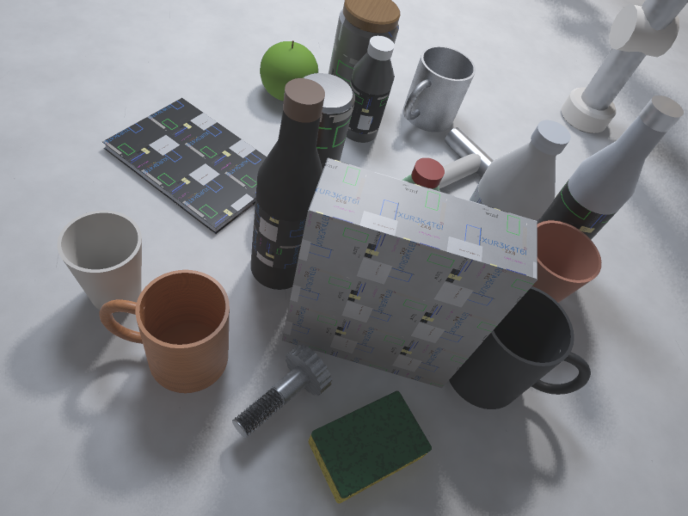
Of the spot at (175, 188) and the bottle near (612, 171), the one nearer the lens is the bottle near (612, 171).
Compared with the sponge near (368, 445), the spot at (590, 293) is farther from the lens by 18.3 cm.
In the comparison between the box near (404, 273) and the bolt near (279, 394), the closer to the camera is the box.
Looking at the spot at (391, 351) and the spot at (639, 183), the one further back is the spot at (639, 183).
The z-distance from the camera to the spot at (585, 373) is 47.1 cm.
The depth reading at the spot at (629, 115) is 87.7 cm.
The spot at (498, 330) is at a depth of 55.0 cm.
